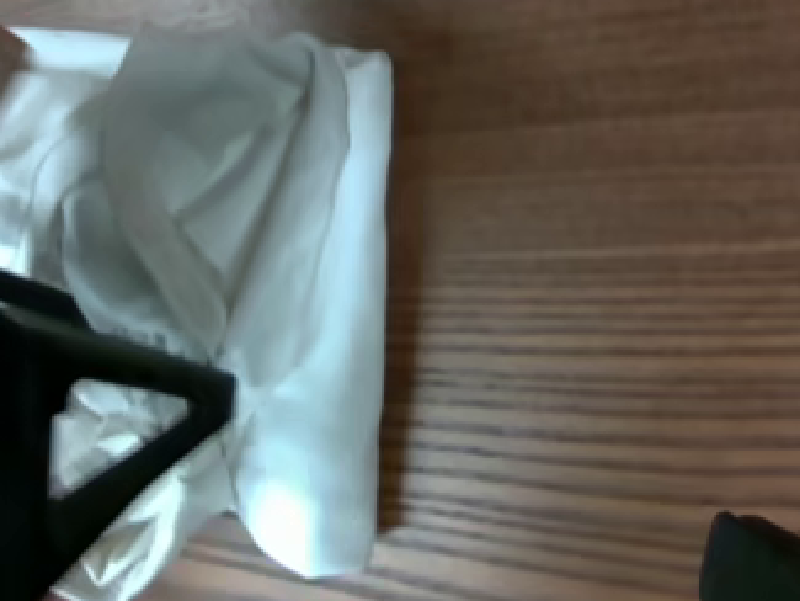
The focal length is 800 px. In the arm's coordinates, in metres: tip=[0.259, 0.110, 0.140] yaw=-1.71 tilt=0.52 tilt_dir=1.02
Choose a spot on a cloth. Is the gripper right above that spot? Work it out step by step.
Cloth: pixel (173, 185)
Where the gripper would land: (588, 273)
Gap right in the image ≈ -0.110 m
Gap up in the image ≈ 0.023 m
Image right, in the arm's axes = (cos(yaw), sin(yaw)) = (cos(-1.71), sin(-1.71)) = (-0.139, -0.990)
Image up, in the arm's axes = (-sin(yaw), cos(yaw)) = (0.990, -0.139)
Move = gap right * image right + gap up * image up = -0.110 * (-0.139, -0.990) + 0.023 * (0.990, -0.139) = (0.038, 0.106) m
Target = tip + move = (0.259, 0.110) + (0.038, 0.106) = (0.297, 0.216) m
Length of the move = sqrt(0.038^2 + 0.106^2) = 0.113 m
Lined up (within 0.02 m)? 0.113 >= 0.02, so no
